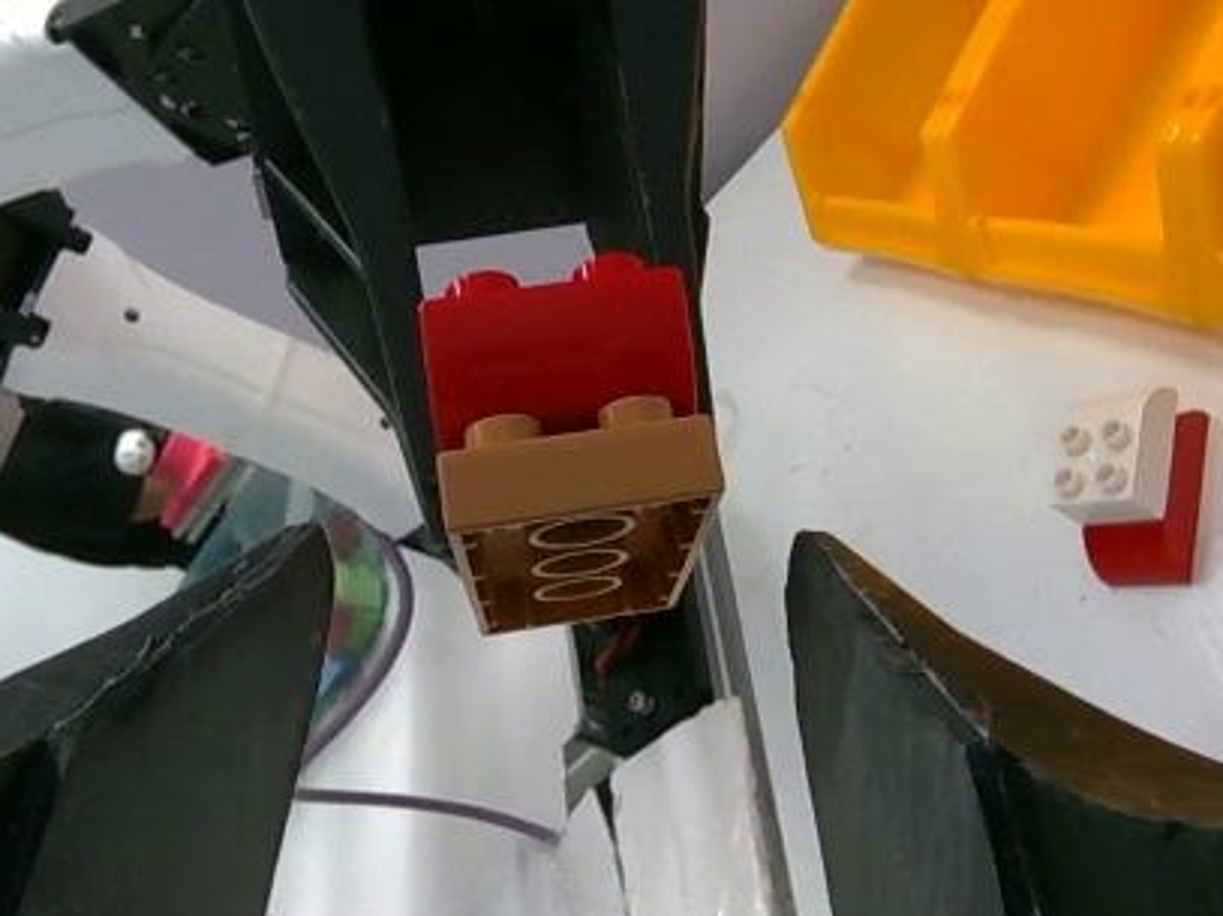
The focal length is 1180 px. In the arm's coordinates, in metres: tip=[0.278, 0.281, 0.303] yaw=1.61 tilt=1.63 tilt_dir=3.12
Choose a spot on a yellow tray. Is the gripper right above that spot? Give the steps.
Yellow tray: at (1056, 79)
Spot straight below the gripper: (554, 548)
Gap right in the image: about 0.018 m
Gap up in the image: about 0.346 m
Image right, in the arm's axes = (cos(yaw), sin(yaw)) = (cos(1.61), sin(1.61)) = (-0.039, 0.999)
Image up, in the arm's axes = (-sin(yaw), cos(yaw)) = (-0.999, -0.039)
Move = gap right * image right + gap up * image up = 0.018 * (-0.039, 0.999) + 0.346 * (-0.999, -0.039) = (-0.346, 0.004) m
Target = tip + move = (0.278, 0.281) + (-0.346, 0.004) = (-0.068, 0.285) m
Length of the move = sqrt((-0.346)^2 + 0.004^2) = 0.346 m
Lined up (within 0.02 m)? 0.346 >= 0.02, so no
